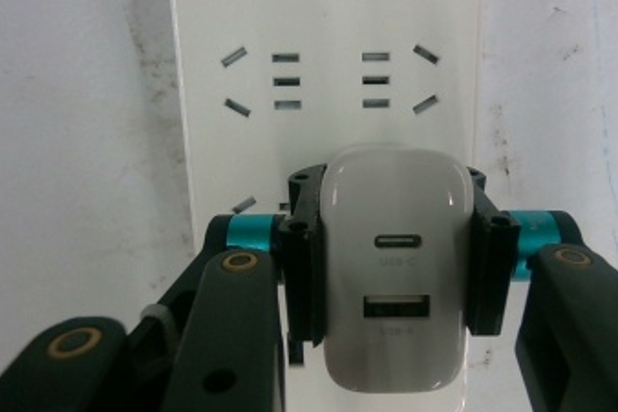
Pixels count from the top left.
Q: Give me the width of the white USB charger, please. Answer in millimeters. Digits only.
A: 32
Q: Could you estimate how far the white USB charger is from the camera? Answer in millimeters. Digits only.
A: 91
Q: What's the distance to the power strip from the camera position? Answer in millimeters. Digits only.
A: 111
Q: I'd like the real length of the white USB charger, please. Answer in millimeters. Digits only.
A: 59
